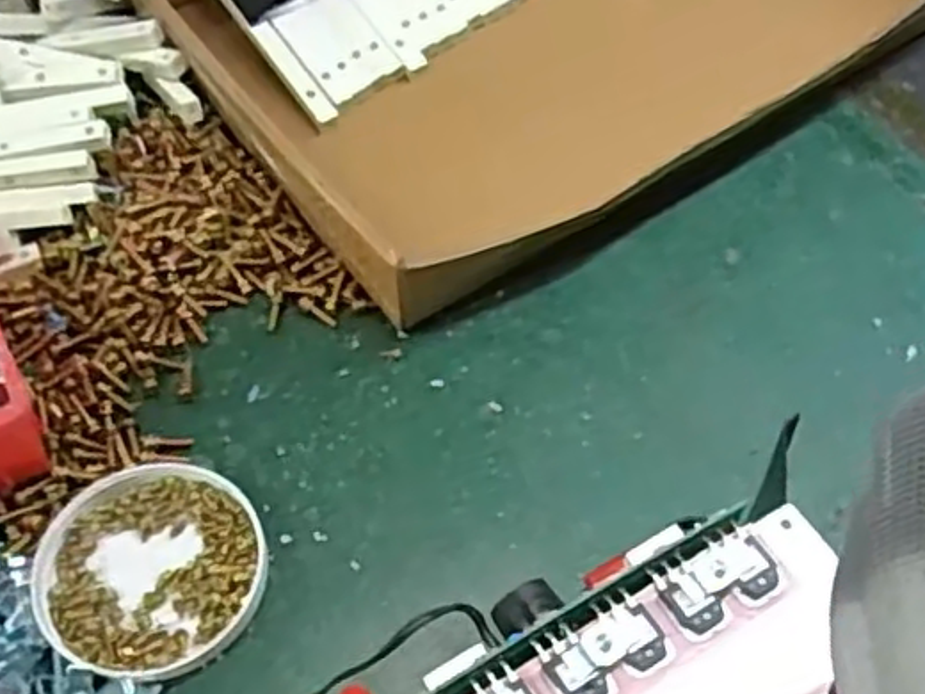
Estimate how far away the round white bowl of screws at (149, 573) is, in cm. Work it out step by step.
Edge pixels: (30, 573), (269, 573)
Physical size ≈ 10.9 cm
Size in pixels = 269 - 30 = 239 px
Focal length ≈ 1000 px
Distance from the camera = focal length · physical size / size in pixels = 1000 · 10.9 / 239 = 45.6 cm
